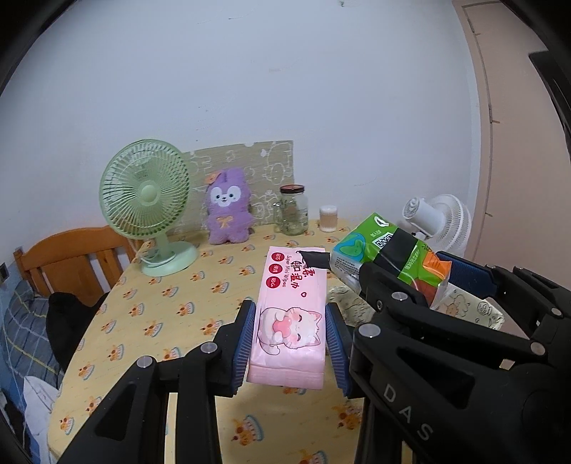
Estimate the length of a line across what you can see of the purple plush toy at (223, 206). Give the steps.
Real span ≈ 12.2 cm
Edge pixels: (207, 209), (248, 203)
Apparent span = sqrt((248 - 207)^2 + (209 - 203)^2) = 41 px
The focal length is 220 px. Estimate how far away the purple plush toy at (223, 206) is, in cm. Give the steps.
Distance = focal length * real span / apparent span = 220 * 12.2 / 41 = 65.5 cm
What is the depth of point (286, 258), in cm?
14.5
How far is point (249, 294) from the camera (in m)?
0.413
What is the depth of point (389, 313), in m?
0.077
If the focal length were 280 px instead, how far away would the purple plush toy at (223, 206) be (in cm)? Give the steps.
Distance = focal length * real span / apparent span = 280 * 12.2 / 41 = 83.3 cm
